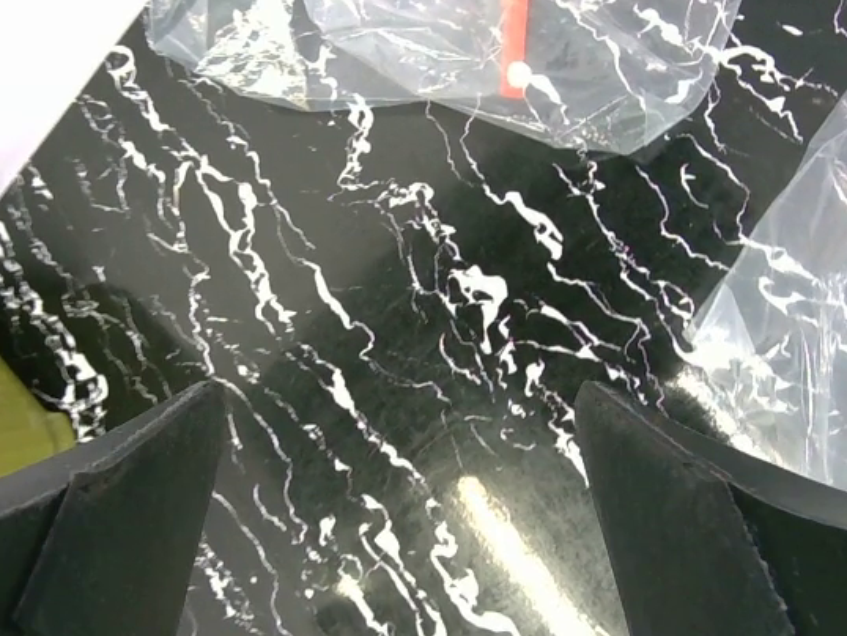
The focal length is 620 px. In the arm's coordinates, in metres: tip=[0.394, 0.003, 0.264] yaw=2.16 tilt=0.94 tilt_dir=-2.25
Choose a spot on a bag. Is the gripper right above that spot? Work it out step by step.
Bag: pixel (797, 339)
Spot straight below the gripper: (560, 351)
Gap right in the picture: about 0.128 m
Gap up in the picture: about 0.008 m
Picture right, in the arm's axes = (cos(yaw), sin(yaw)) = (cos(2.16), sin(2.16)) = (-0.556, 0.831)
Picture up, in the arm's axes = (-sin(yaw), cos(yaw)) = (-0.831, -0.556)
Move = gap right * picture right + gap up * picture up = 0.128 * (-0.556, 0.831) + 0.008 * (-0.831, -0.556) = (-0.078, 0.102) m
New position = tip + move = (0.394, 0.003) + (-0.078, 0.102) = (0.316, 0.105) m
Distance to move = sqrt((-0.078)^2 + 0.102^2) = 0.128 m
Lined up (within 0.02 m)? 0.128 >= 0.02, so no
